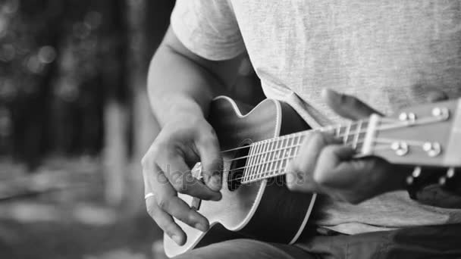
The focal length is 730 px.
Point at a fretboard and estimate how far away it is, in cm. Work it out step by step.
Position in the image: (289, 149)
Edges: (243, 167), (368, 122)
Size in pixels = √((368 − 243)² + (167 − 122)²) = 133 px
True size ≈ 16.8 cm
Depth = focal length × true size / size in pixels = 730 × 16.8 / 133 = 92.2 cm
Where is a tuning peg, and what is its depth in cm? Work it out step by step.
Position in the image: (413, 182)
Edges: (410, 197), (416, 166)
Size in pixels = √((416 − 410)² + (197 − 166)²) = 32 px
True size ≈ 3.3 cm
Depth = focal length × true size / size in pixels = 730 × 3.3 / 32 = 75.3 cm
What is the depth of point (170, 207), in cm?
99.0
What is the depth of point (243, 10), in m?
1.036
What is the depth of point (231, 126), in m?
1.094
